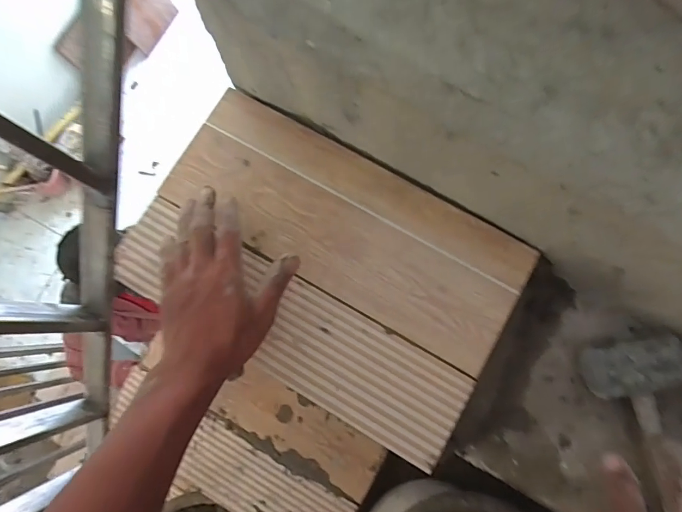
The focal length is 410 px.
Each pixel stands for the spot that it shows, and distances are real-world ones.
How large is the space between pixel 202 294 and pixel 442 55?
267mm

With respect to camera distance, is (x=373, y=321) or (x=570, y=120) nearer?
(x=570, y=120)

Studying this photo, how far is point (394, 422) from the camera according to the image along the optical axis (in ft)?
1.340

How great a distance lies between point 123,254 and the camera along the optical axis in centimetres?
45.0

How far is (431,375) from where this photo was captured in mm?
414

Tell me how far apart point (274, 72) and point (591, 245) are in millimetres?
338

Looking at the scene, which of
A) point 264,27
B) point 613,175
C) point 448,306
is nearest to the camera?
point 613,175

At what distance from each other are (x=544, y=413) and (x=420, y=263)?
0.224 m

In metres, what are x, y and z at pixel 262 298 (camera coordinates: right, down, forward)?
(-0.071, 0.038, 0.368)

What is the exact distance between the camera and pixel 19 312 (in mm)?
347

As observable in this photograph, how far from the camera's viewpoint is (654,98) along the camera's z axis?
0.281m

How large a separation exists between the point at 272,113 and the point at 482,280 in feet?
0.985

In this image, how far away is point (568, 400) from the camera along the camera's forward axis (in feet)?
1.515

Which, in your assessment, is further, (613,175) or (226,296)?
(226,296)

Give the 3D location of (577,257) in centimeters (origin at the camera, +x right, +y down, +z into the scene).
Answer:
(23.4, 0.1, 40.6)

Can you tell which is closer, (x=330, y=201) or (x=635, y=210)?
(x=635, y=210)

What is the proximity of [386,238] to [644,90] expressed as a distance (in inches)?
9.52

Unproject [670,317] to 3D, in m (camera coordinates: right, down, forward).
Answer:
(0.328, 0.061, 0.407)

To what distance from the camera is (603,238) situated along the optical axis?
347 mm

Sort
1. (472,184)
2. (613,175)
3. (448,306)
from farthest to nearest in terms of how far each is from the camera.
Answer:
(448,306) > (472,184) > (613,175)

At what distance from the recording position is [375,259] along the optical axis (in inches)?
16.99

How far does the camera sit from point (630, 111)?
0.919ft

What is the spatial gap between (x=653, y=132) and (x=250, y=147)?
0.366 meters
